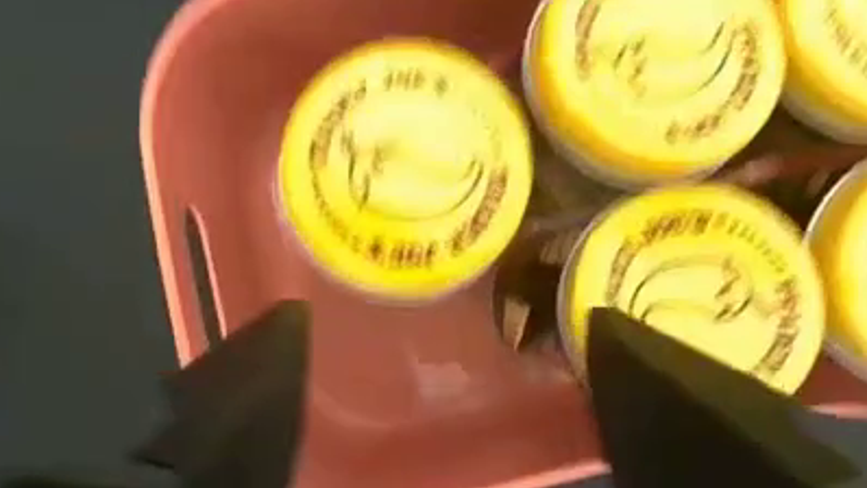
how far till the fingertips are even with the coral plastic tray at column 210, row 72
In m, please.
0.084 m
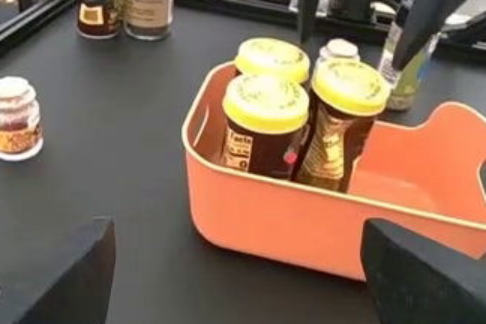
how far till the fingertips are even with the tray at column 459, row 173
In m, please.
0.236 m
